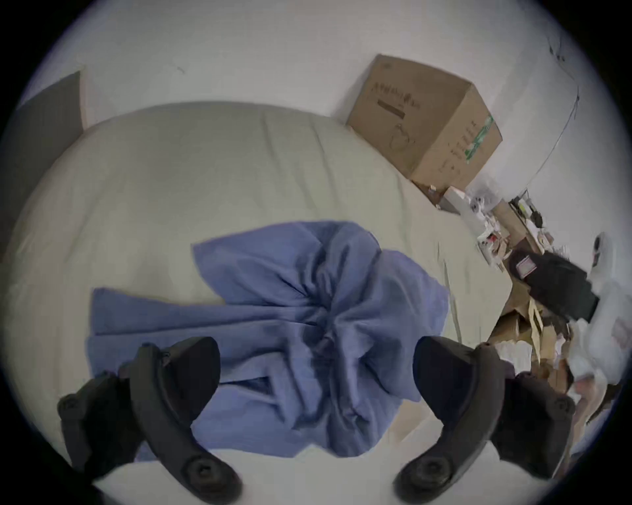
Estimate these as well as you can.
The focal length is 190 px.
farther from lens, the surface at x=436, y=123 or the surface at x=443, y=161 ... the surface at x=443, y=161
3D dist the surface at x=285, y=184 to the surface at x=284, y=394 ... 33.6 cm
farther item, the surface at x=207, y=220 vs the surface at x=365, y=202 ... the surface at x=365, y=202
